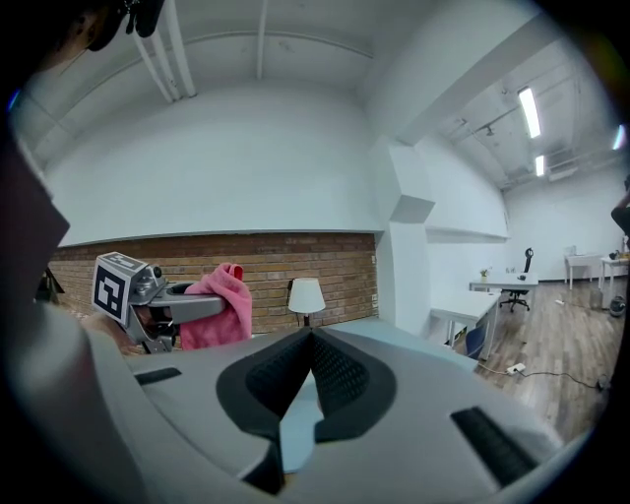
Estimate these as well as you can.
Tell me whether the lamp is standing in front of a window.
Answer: No, it is standing in front of a brick wall section.
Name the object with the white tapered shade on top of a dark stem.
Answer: A table lamp
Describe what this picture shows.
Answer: A fisheye view from a gripper shows another gripper with a square black-and-white marker holding a pink cloth, with a lamp, a partly brick wall and a white office area with desks beyond.
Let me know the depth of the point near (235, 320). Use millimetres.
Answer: 188
